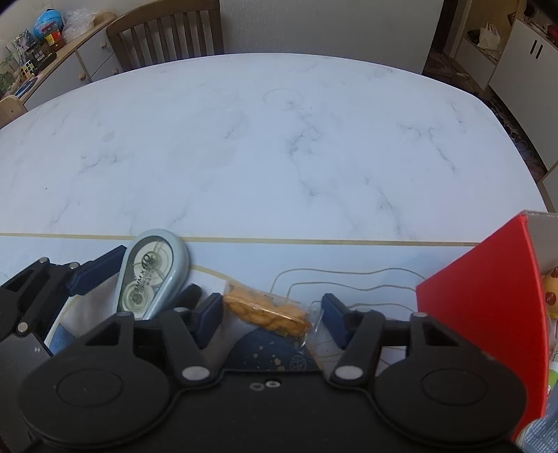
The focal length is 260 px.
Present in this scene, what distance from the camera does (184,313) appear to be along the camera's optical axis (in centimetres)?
10.2

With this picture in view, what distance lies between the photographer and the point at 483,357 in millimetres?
51

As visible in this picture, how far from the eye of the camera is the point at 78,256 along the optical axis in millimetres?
186

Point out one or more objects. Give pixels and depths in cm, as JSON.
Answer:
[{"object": "red box", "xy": [487, 299], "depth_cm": 9.2}]

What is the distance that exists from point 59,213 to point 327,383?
0.294 metres

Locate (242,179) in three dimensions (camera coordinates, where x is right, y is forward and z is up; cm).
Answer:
(-2.6, 21.1, 4.9)

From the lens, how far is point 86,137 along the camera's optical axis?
0.256 metres

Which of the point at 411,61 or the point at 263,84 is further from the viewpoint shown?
the point at 411,61

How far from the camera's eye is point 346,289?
0.171 meters

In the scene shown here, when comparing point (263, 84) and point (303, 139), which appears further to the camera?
point (263, 84)

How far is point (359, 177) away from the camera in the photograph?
210 millimetres

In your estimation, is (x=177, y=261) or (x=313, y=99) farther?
(x=313, y=99)

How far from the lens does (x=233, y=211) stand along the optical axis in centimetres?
19.9

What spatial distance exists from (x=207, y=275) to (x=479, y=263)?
0.557 feet

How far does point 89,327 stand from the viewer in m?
0.160

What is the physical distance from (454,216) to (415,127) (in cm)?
11.5

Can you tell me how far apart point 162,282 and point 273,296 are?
0.074 meters

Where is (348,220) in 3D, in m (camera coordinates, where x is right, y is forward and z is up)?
(0.057, 0.193, 0.014)
